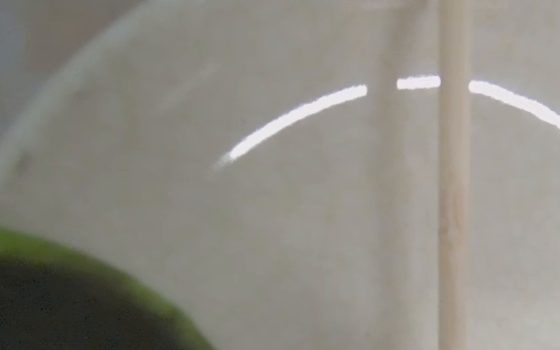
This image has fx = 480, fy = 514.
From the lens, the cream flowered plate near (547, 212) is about 9 cm away.
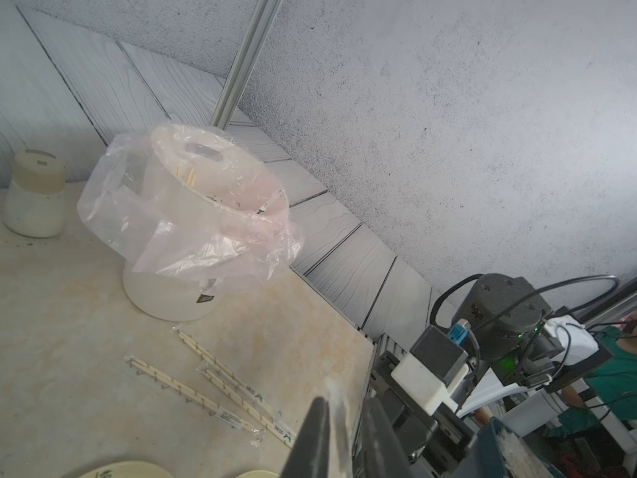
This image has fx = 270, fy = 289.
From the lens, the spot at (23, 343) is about 34 cm away.
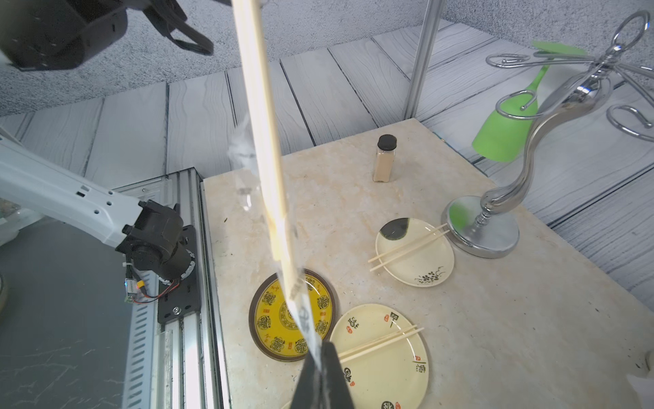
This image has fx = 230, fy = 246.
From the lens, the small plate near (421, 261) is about 45 cm away.
